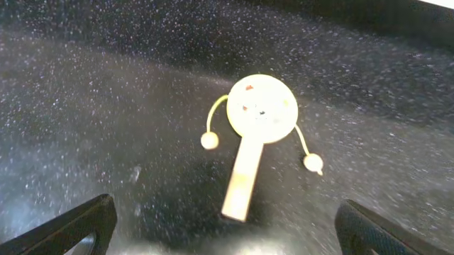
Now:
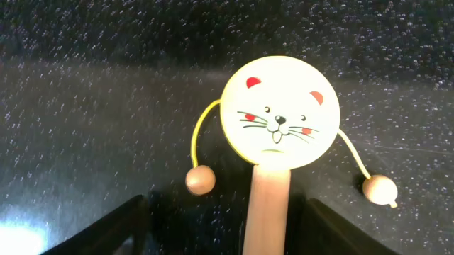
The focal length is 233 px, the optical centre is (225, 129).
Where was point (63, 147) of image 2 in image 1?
[124, 109]
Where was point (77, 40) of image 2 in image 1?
[142, 43]
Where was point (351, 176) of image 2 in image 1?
[299, 153]
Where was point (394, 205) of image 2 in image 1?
[320, 173]
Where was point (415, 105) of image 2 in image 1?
[342, 119]
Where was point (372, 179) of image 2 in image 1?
[309, 155]
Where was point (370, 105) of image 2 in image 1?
[317, 115]
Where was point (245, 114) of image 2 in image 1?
[242, 106]
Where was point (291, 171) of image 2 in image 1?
[264, 144]
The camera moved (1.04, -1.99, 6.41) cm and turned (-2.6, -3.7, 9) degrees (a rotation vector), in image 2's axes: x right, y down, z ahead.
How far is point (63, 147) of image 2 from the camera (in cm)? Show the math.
Same point in image 1: (124, 109)
Lens distortion: small
With the camera's turn undone = (124, 109) rotated by (2.6, 3.7, -9) degrees = (138, 114)
Parallax in x = 138 - 63 = 75 px
Pixels from centre = 138 - 225 = -87 px
Depth = (focal length · move right - pixels from centre · move ahead) / parallax = (233 · 1.04 - (-87) · 6.41) / 75 = (242.32 - (-557.67)) / 75 = 799.99 / 75 = 10.7 cm
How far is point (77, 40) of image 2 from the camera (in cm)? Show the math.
Same point in image 1: (142, 43)
Lens distortion: small
With the camera's turn undone = (142, 43) rotated by (2.6, 3.7, -9) degrees = (144, 46)
Parallax in x = 144 - 77 = 67 px
Pixels from centre = 144 - 225 = -81 px
Depth = (focal length · move right - pixels from centre · move ahead) / parallax = (233 · 1.04 - (-81) · 6.41) / 67 = (242.32 - (-519.21)) / 67 = 761.53 / 67 = 11.4 cm
